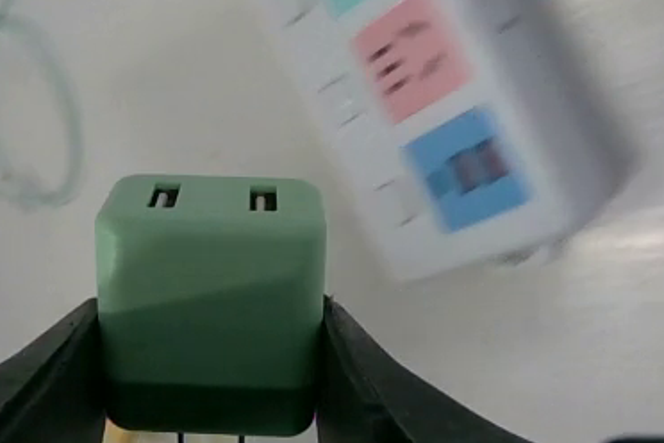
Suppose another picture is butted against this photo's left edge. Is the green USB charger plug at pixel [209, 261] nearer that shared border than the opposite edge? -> yes
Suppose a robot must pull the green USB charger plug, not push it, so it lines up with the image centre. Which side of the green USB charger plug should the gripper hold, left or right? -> right
